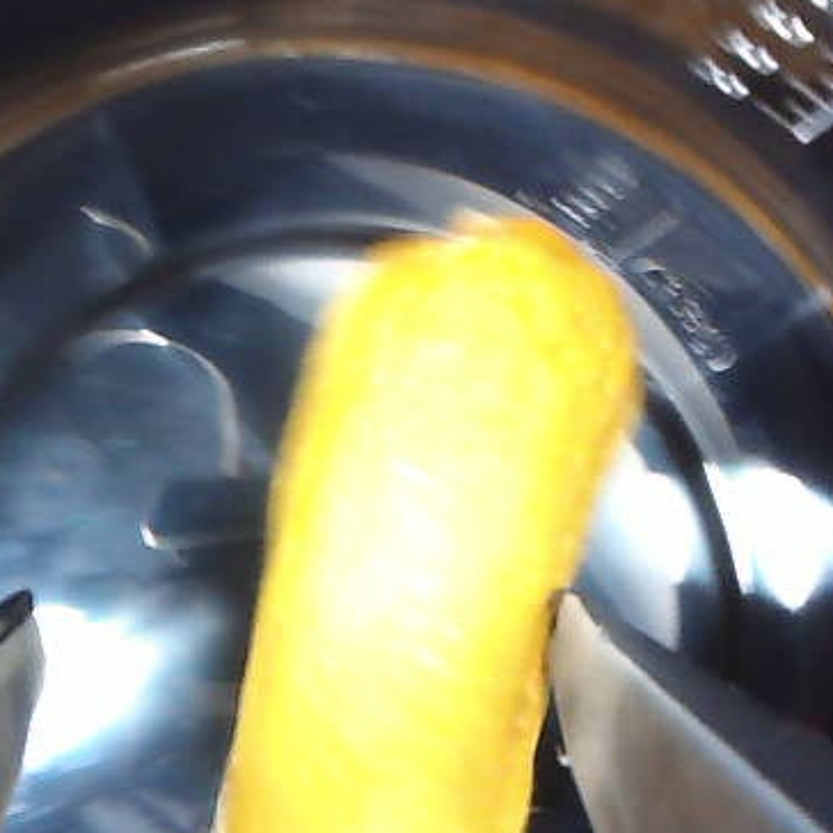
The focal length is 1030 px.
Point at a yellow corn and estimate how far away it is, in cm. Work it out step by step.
Pixel: (433, 630)
Edge pixels: (264, 570), (547, 643)
Size in the image = √((547 - 264)² + (643 - 570)²) = 292 px
True size ≈ 3.6 cm
Distance from the camera = focal length × true size / size in the image = 1030 × 3.6 / 292 = 12.7 cm
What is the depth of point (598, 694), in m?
0.104
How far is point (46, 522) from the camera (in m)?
0.165
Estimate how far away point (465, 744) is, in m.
0.118
